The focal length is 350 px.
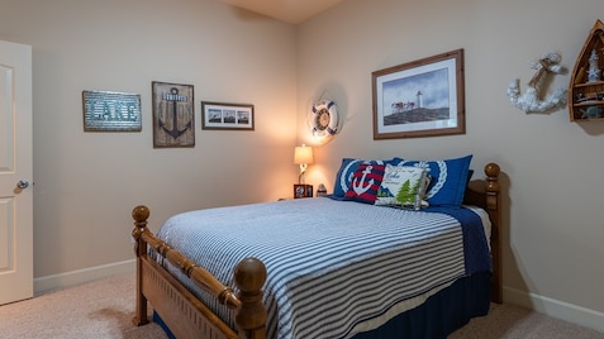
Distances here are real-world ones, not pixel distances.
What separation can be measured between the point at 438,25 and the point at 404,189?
56.8 inches

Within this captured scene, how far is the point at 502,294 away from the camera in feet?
8.07

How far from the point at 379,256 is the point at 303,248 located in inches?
13.8

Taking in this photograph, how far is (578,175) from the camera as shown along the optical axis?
2105 millimetres

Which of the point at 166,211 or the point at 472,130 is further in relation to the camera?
the point at 166,211

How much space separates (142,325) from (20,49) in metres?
2.17

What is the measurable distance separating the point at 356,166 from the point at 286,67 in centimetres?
186

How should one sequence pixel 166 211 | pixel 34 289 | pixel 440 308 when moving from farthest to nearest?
pixel 166 211
pixel 34 289
pixel 440 308

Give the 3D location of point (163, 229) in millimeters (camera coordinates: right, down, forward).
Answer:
(-858, 371, 2232)

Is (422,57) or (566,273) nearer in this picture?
(566,273)

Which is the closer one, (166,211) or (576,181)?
(576,181)

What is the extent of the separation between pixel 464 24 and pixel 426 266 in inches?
76.9

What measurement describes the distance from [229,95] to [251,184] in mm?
1018

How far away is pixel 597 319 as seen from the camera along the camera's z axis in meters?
2.07

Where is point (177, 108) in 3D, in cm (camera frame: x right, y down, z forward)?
(-121, -61, 344)

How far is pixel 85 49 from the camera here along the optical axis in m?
2.99

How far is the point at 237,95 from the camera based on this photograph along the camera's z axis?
3842mm

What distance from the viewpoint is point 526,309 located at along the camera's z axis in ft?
7.74

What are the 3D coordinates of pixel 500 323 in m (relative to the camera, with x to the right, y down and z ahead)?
(1.26, 0.97, 2.18)

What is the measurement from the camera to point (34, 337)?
2.18m

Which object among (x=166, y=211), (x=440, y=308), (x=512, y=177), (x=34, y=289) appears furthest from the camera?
(x=166, y=211)

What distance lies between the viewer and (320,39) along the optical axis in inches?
156

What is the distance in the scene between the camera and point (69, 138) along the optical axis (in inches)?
117
